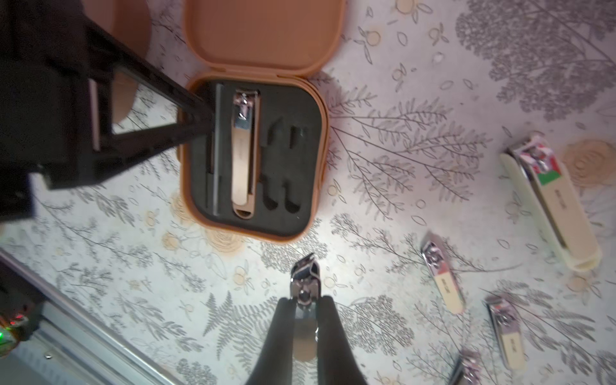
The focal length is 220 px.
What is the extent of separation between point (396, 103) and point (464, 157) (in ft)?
0.183

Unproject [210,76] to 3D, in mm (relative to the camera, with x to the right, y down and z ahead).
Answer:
(-64, -73, 149)

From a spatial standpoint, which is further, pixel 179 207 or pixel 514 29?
pixel 179 207

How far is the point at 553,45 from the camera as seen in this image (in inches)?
4.87

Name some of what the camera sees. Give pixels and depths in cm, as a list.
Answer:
- small nail clipper (303, 276): 9.2 cm
- open brown case (286, 230): 16.3 cm

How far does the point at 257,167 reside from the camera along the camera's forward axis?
15.8 centimetres

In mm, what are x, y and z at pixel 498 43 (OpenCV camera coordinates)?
(116, -81, 128)

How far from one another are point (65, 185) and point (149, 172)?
11.3cm

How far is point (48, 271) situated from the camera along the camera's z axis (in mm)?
245

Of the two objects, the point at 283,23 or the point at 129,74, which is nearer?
the point at 129,74

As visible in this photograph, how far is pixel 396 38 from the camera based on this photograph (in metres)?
0.137

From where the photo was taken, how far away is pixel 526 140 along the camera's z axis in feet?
0.440

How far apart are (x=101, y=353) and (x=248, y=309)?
206mm

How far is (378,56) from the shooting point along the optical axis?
0.461ft

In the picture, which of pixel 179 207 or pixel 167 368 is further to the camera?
pixel 167 368

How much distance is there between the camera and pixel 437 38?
133 mm

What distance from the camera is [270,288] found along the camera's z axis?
0.629 ft

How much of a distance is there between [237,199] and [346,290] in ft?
0.364
